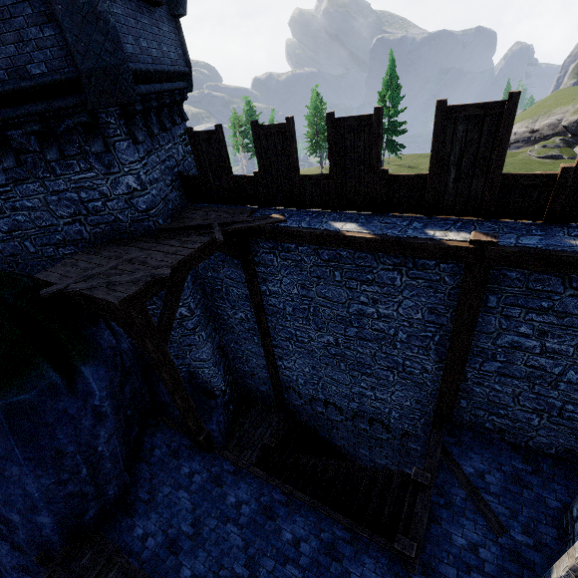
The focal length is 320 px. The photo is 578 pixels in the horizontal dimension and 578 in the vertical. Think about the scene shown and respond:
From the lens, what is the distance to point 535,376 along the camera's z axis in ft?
20.9

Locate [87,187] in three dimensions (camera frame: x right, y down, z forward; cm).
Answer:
(-457, -228, 709)

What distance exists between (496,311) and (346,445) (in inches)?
299

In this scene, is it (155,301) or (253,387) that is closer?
(155,301)

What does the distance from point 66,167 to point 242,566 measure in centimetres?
908

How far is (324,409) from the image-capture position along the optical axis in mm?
10694

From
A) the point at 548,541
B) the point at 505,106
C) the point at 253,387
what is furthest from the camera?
the point at 253,387

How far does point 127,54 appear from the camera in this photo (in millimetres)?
6139

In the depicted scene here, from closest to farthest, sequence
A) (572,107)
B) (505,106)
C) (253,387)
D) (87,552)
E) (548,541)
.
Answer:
(505,106)
(548,541)
(87,552)
(253,387)
(572,107)

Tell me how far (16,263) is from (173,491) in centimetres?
710

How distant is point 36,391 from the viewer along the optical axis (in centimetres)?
622

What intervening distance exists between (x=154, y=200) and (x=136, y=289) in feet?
9.81

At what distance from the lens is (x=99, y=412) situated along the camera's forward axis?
6.81 meters

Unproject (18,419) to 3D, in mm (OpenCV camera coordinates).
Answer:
(-5470, 2630, 6166)

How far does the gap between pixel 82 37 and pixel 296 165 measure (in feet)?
14.5

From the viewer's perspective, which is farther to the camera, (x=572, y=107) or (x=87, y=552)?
(x=572, y=107)

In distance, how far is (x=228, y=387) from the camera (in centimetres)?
1183

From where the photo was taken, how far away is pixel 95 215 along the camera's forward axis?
745cm

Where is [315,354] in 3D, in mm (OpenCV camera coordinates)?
(759, 1922, 9334)

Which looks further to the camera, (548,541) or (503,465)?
(503,465)

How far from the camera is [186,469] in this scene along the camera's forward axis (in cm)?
791

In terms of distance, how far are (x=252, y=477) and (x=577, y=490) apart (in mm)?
6837

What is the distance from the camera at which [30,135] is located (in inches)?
245
